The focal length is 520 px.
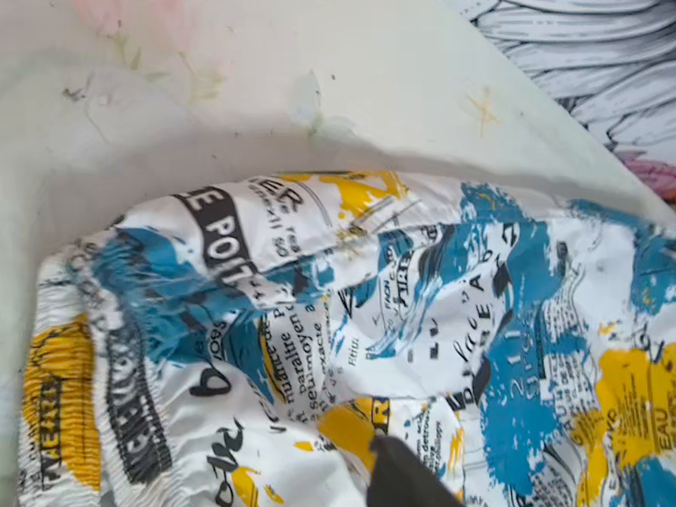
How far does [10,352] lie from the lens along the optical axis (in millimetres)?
171

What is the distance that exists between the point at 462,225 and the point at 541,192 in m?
0.128

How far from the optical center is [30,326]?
0.177 metres

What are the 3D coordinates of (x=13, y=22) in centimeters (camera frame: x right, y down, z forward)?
(-12.4, -8.4, 17.0)

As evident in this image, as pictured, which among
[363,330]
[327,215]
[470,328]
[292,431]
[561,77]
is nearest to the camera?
[292,431]

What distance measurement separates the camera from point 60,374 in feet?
0.544

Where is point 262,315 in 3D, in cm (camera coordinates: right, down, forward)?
(-3.4, 2.5, 23.0)

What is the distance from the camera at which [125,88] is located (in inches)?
8.04

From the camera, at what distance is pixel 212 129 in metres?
0.235

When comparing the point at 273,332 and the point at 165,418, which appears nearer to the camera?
the point at 165,418

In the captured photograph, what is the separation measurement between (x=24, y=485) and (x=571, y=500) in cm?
36.1

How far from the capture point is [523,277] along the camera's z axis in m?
0.372

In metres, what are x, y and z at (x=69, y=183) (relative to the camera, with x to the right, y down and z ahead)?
(-0.106, -0.025, 0.187)

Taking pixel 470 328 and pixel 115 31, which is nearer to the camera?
pixel 115 31

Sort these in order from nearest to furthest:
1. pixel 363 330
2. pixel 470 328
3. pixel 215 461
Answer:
pixel 215 461, pixel 363 330, pixel 470 328

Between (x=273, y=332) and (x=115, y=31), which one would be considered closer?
(x=115, y=31)

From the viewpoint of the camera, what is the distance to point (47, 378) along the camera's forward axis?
0.540 feet

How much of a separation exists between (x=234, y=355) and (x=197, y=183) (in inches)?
2.87

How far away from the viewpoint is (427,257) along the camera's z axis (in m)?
0.308

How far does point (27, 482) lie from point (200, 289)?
8.3 centimetres

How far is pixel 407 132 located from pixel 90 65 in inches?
7.73

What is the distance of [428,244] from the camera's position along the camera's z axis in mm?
304

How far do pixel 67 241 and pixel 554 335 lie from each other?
1.116 ft
